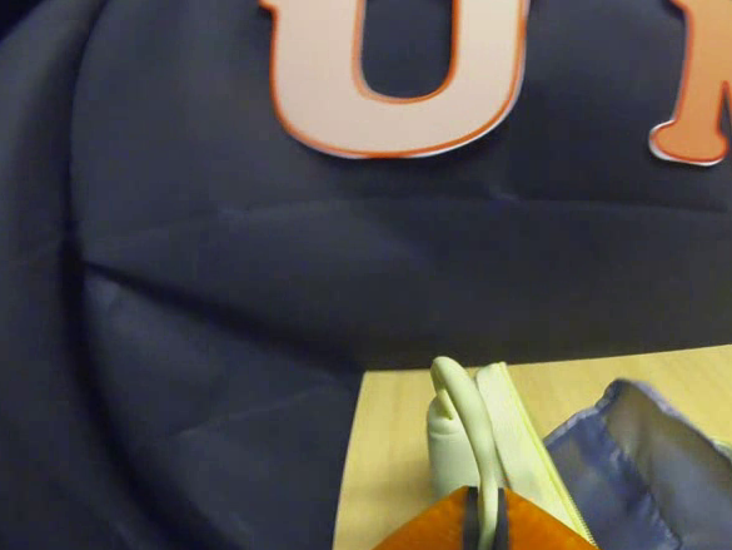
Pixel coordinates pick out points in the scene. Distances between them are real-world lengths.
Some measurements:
**Question:** How far off is pixel 367,397 from pixel 239,167? No need to be exact.
**Answer:** 431 mm

**Question:** For this image, is the camera closer to pixel 672,199 or not, when compared with pixel 299,454? Return a boolean.
**Answer:** true

**Question:** Order pixel 239,167 and pixel 357,288 by distance to the camera: which is closest?
**Answer:** pixel 239,167

**Question:** Which one's further back, pixel 572,134 or pixel 199,439?
**Answer:** pixel 199,439

**Question:** Let me know whether pixel 367,397 is farther from the camera than 800 mm. Return a boolean.
**Answer:** false

**Question:** In the actual world, pixel 299,454 is how far from pixel 572,134? No need to be exact.
**Answer:** 689 mm

